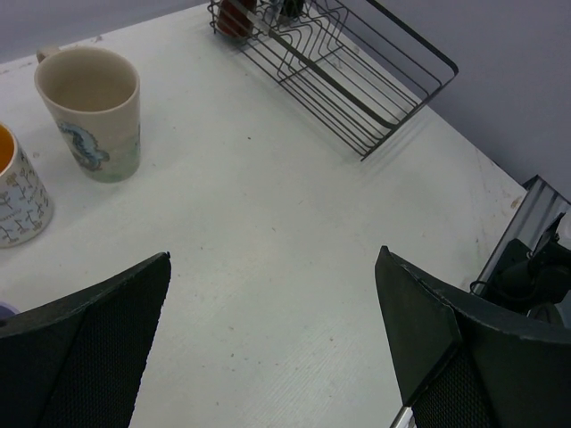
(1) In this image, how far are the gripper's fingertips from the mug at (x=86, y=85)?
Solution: Something like 35.7 cm.
